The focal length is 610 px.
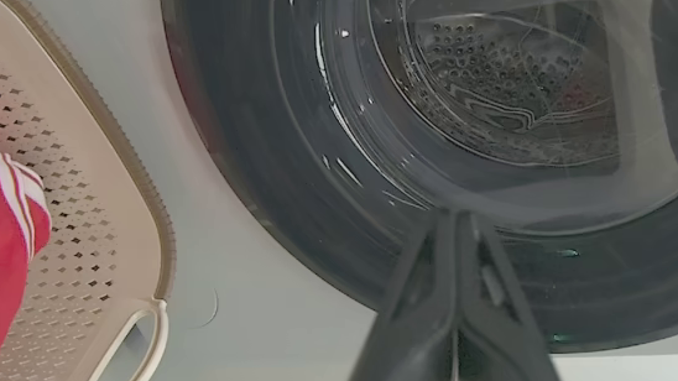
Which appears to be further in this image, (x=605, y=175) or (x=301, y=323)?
(x=301, y=323)

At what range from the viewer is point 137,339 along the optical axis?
20.23 inches

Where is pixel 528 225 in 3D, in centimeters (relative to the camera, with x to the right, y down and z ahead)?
(14.7, 2.9, 45.1)

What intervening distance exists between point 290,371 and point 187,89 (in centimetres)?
29.5

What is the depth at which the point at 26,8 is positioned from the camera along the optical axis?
40.2 centimetres

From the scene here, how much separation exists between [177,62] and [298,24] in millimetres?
79

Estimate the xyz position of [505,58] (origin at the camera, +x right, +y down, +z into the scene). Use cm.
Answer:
(12.1, -9.6, 42.7)

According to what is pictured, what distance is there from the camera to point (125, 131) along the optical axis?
48.1cm

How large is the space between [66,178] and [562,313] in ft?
1.229

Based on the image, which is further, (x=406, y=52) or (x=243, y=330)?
(x=243, y=330)

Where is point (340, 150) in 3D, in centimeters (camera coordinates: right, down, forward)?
(0.3, -2.8, 44.6)

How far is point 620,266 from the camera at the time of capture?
1.343ft

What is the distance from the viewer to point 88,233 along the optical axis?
0.503 m

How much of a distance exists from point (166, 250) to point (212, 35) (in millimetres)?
194

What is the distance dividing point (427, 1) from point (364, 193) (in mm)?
146

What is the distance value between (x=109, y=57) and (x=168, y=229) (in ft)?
0.454

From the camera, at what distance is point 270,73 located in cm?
40.2

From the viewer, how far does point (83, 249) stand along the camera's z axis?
50.8cm

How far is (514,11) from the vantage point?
0.409 m

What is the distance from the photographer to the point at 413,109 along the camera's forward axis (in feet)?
1.513
